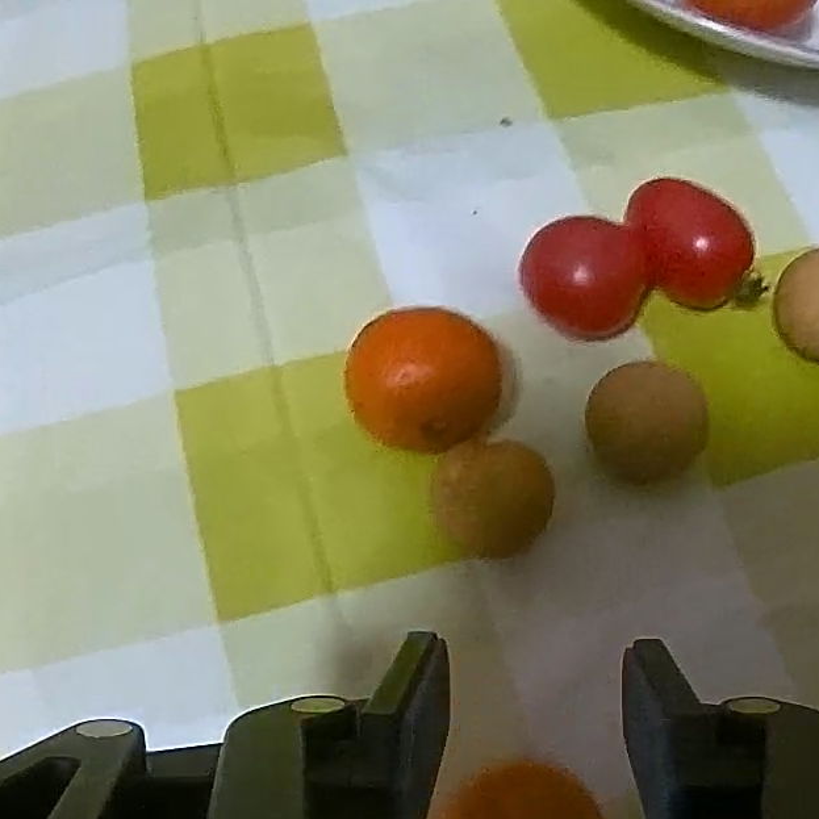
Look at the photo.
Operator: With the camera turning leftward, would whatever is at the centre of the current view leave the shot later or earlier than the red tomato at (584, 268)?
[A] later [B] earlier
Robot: A
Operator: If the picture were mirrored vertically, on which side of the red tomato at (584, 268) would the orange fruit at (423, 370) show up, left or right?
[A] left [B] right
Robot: A
